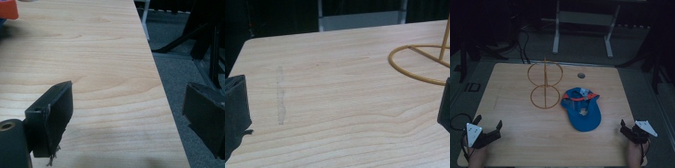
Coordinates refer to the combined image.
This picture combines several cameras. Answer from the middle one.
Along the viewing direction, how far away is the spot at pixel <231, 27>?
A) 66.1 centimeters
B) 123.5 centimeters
B
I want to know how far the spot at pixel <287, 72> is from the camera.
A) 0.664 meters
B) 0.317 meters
B
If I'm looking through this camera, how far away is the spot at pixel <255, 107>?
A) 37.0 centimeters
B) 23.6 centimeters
B
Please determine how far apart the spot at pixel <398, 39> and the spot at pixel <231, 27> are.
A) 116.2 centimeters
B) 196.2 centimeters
A
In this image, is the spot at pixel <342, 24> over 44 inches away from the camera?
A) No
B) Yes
B
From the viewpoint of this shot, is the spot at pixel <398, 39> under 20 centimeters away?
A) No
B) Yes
A
